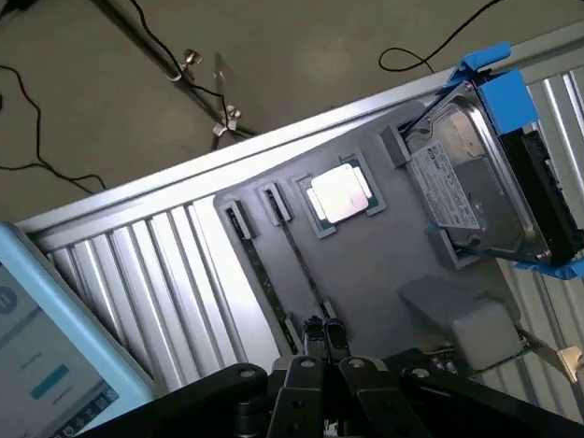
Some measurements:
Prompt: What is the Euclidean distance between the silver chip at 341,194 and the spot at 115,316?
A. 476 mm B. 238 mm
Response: B

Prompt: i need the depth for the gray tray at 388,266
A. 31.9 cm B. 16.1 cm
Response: A

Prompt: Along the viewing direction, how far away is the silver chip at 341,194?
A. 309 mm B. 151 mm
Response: A

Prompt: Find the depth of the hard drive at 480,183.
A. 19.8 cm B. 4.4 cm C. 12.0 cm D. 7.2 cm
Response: A

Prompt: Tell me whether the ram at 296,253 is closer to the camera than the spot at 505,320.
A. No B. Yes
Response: A

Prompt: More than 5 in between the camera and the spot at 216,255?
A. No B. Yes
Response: B

